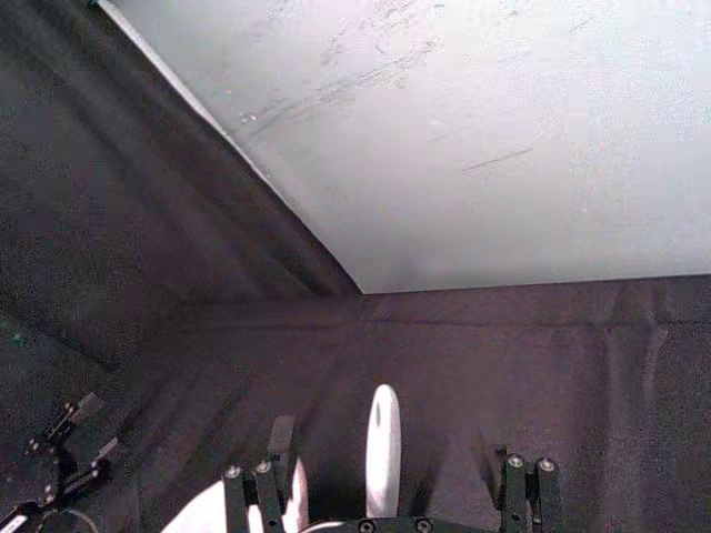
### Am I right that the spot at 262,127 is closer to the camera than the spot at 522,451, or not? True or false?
false

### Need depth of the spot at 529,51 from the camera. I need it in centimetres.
Somewhere near 51.6cm.

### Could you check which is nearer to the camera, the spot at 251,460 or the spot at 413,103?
I'd say the spot at 251,460.

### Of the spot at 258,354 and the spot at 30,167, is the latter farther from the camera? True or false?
true

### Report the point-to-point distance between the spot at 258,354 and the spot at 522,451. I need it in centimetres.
Straight line: 36.4cm.

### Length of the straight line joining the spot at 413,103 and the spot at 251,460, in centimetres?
Somewhere around 51.4cm.

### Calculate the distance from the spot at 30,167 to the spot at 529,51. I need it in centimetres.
My estimate is 80.4cm.

